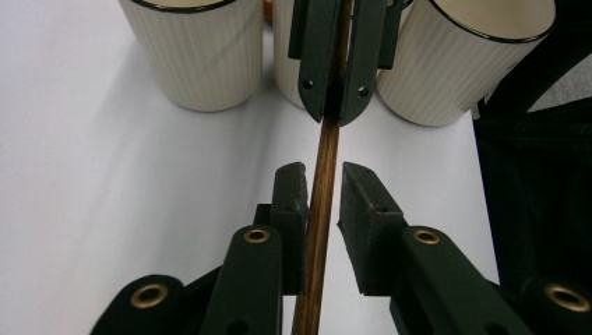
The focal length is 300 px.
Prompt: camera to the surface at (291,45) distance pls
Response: about 9.7 cm

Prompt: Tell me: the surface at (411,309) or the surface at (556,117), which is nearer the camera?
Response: the surface at (411,309)

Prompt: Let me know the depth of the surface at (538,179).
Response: about 32.1 cm

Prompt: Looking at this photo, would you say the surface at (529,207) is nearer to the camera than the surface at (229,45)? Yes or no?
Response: no

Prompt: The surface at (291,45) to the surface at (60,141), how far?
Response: about 21.5 cm

